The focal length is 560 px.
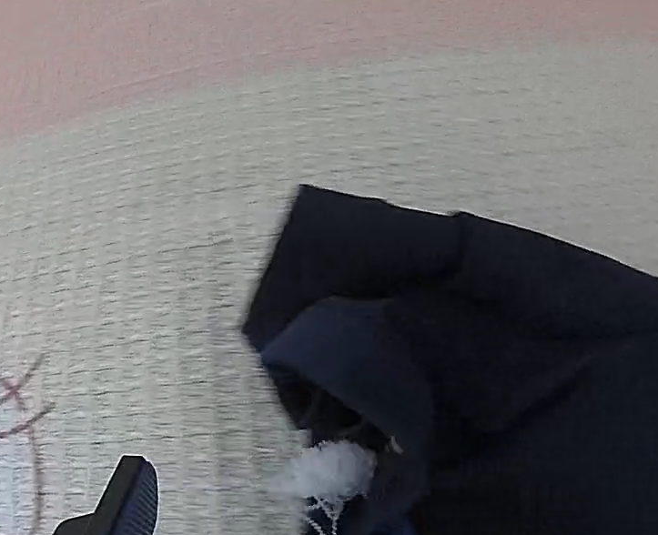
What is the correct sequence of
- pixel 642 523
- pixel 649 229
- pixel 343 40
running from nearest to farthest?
pixel 642 523, pixel 649 229, pixel 343 40

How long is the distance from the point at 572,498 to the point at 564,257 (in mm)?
56

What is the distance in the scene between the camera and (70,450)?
0.13 meters

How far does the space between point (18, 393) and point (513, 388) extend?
13.0cm

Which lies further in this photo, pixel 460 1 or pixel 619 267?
pixel 460 1

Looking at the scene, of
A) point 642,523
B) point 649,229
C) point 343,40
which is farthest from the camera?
point 343,40

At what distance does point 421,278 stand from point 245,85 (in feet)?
0.31

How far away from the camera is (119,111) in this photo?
0.18m

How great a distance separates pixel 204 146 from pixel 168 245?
3.6cm

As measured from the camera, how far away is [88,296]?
0.490 ft

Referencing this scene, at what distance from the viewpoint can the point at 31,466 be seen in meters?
0.13

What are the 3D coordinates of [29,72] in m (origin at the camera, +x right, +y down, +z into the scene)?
(-0.128, -0.089, 0.210)

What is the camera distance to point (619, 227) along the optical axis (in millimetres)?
137

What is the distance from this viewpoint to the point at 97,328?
0.14 m

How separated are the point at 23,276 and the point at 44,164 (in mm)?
46

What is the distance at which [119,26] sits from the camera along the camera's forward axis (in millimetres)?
211

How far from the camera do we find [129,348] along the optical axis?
14.0 centimetres

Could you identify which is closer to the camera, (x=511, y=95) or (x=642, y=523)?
(x=642, y=523)

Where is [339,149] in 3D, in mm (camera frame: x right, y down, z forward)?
(3, -34, 160)

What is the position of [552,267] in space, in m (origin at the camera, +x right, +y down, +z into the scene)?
(0.053, -0.001, 0.126)

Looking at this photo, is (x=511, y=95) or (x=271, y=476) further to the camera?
(x=511, y=95)

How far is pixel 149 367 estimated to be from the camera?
136 mm

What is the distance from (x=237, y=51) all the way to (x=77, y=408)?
13.2cm
